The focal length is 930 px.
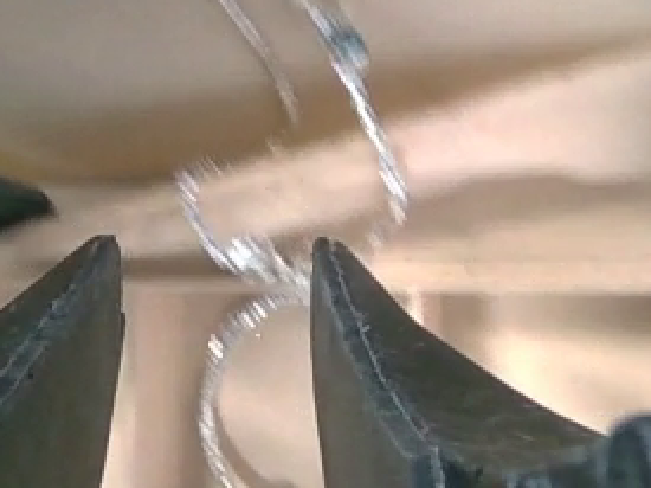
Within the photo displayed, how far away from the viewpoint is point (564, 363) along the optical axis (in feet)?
0.85

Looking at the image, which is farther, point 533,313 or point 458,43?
point 533,313

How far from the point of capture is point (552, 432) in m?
0.08

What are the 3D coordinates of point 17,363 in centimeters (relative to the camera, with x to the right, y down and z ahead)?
(-3.1, 1.2, 9.3)

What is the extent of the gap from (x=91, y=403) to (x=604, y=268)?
12.3 cm

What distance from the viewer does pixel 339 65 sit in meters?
0.16

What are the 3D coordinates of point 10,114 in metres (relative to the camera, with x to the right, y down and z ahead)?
(-0.071, -0.029, 0.203)

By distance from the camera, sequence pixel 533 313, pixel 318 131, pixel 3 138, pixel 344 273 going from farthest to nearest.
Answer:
pixel 533 313 → pixel 3 138 → pixel 318 131 → pixel 344 273

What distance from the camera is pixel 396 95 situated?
179 mm

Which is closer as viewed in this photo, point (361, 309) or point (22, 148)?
point (361, 309)

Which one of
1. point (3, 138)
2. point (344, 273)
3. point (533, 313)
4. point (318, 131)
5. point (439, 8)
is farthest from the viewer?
point (533, 313)

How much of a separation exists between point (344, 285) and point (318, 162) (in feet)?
0.23

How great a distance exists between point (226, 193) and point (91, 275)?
74mm

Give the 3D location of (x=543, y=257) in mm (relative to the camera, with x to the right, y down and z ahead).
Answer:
(47, 2, 210)

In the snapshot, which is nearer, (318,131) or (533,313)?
(318,131)

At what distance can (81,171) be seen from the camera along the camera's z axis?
0.23 meters

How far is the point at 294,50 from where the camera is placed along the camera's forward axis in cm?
16.6

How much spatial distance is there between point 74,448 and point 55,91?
0.328 ft

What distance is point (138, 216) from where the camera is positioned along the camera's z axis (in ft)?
0.69

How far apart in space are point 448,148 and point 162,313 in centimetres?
13.0

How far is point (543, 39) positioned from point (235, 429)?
170 mm

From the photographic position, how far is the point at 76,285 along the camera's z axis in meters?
0.12

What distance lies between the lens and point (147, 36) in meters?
0.17
